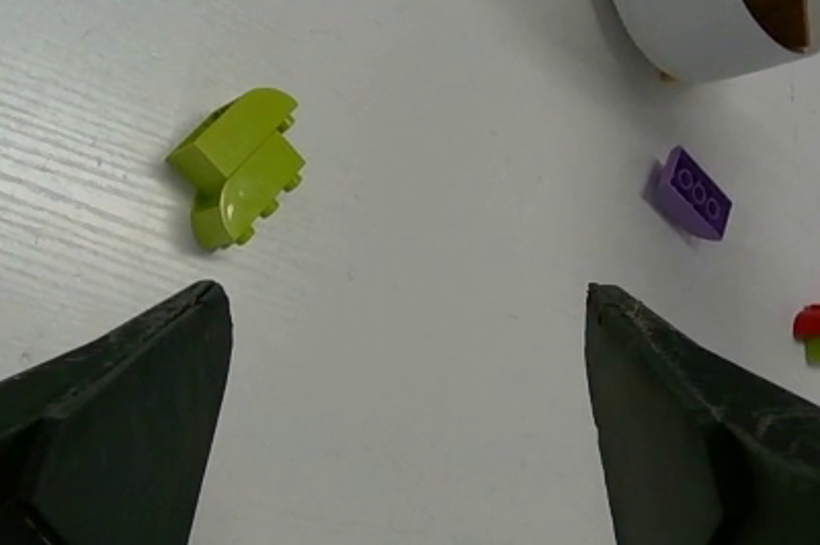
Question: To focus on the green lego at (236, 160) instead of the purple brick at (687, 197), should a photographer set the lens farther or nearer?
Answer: nearer

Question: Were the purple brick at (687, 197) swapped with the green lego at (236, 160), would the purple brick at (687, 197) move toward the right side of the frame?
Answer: no

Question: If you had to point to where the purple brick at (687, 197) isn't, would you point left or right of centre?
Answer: left

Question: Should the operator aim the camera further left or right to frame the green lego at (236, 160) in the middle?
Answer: left

